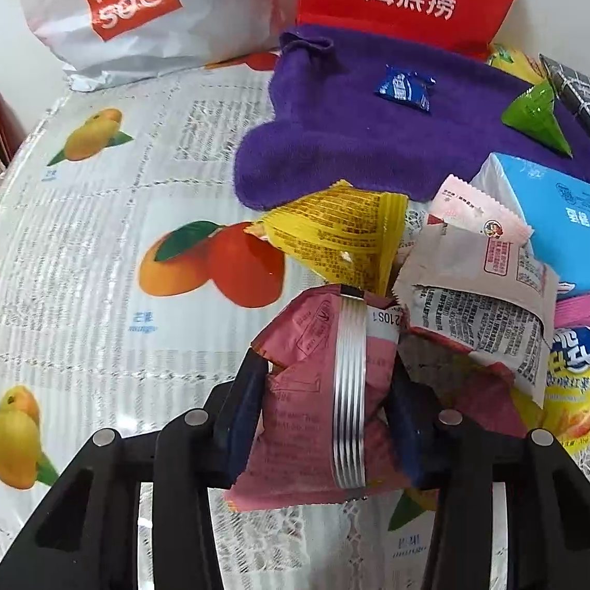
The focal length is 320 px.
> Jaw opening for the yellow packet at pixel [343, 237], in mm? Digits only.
42
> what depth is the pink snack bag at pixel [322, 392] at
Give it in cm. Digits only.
9.2
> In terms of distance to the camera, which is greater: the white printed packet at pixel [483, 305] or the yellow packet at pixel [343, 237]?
yellow packet
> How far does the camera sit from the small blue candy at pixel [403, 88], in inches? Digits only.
9.5
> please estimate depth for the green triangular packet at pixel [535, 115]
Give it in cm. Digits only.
24.2
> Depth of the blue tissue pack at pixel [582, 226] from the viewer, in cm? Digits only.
13.7
